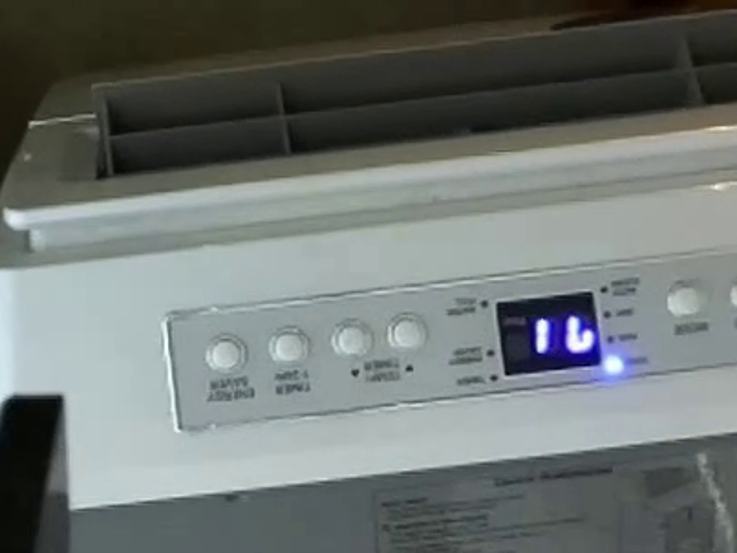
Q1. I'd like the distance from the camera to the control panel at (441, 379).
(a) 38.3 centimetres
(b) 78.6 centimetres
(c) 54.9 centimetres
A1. (c)

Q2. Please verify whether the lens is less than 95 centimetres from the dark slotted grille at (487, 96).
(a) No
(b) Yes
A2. (b)

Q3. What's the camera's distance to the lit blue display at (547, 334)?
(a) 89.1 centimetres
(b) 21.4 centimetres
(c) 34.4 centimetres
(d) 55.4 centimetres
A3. (d)

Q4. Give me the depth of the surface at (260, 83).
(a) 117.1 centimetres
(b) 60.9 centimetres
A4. (b)

